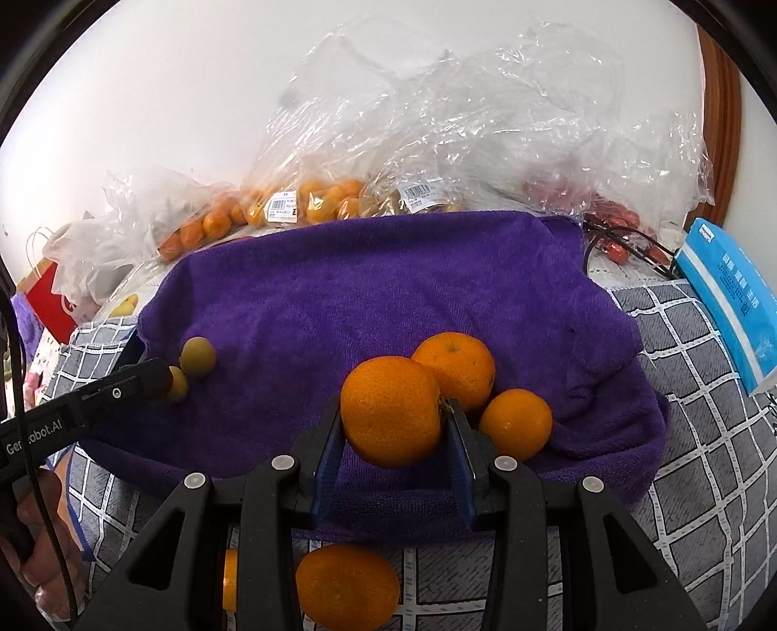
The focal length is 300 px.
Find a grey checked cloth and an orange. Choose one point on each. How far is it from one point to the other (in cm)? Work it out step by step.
Grey checked cloth: pixel (441, 579), depth ≈ 9.2 cm
Orange: pixel (389, 397), depth ≈ 9.7 cm
Offset in the image plane ≈ 8.4 cm
Depth offset = 9.7 - 9.2 = 0.5 cm
Total distance = √(offset in the image plane² + depth offset²) = √(8.4² + 0.5²) = 8.4 cm
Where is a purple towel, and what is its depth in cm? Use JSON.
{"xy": [292, 307], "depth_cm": 21.2}
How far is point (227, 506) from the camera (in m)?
0.061
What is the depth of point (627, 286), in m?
0.193
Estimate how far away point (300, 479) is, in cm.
7.1
